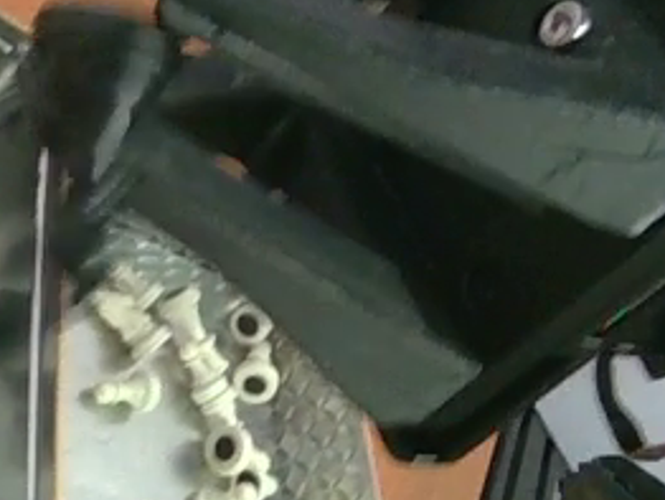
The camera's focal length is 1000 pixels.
Let me know the depth of the surface at (402, 130).
=> ~12.5 centimeters
Let me know the depth of the surface at (148, 79).
=> ~11.5 centimeters
Let me know the depth of the surface at (252, 153).
=> ~17.6 centimeters
